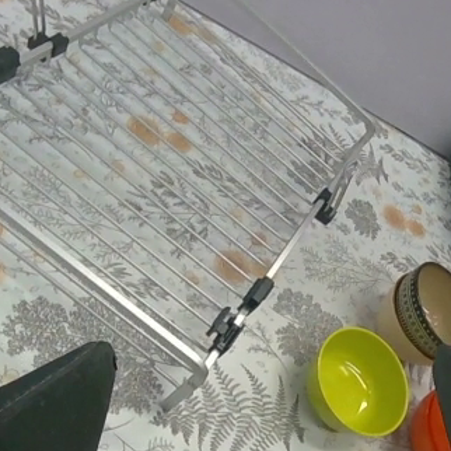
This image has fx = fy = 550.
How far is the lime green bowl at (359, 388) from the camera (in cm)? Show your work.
Real size ≈ 10.4 cm
Edges: (351, 430), (368, 331)
Apparent size = √((368 − 351)² + (430 − 331)²) = 100 px
Depth = focal length × real size / apparent size = 550 × 10.4 / 100 = 57.2 cm
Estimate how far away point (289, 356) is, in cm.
57.8
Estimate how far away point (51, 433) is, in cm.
11.2
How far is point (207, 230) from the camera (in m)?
0.59
